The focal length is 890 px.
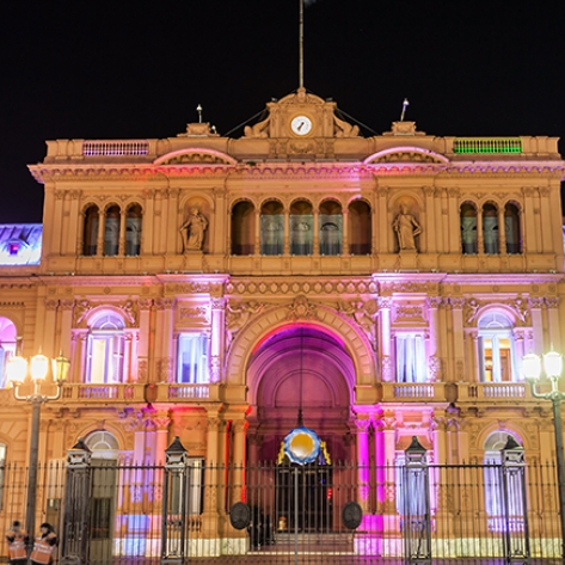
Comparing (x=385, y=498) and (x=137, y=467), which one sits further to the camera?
(x=385, y=498)

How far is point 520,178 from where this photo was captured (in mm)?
40868

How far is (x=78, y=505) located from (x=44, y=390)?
16162 mm

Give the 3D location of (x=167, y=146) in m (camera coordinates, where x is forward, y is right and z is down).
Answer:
(41.69, -5.38, -6.39)

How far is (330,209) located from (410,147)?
484 centimetres

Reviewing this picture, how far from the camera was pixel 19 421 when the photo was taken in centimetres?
4073

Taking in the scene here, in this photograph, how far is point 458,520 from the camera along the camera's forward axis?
36.8m

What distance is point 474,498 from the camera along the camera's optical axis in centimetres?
3794

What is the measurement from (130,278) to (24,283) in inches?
220

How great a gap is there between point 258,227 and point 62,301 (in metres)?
9.51

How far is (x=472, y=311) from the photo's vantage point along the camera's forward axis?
39538 millimetres

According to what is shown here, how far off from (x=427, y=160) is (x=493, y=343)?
8835mm

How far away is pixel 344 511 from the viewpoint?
24767mm

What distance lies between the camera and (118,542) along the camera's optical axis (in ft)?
121

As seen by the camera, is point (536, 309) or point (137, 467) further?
point (536, 309)

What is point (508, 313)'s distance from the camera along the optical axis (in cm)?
3971

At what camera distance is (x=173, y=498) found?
113 feet

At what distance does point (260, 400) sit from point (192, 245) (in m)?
10.2

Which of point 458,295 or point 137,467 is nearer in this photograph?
point 137,467

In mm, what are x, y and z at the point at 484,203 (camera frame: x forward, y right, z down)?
(41046, 9415, -3678)

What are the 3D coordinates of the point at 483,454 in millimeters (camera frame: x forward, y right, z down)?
(38164, 8687, 7445)
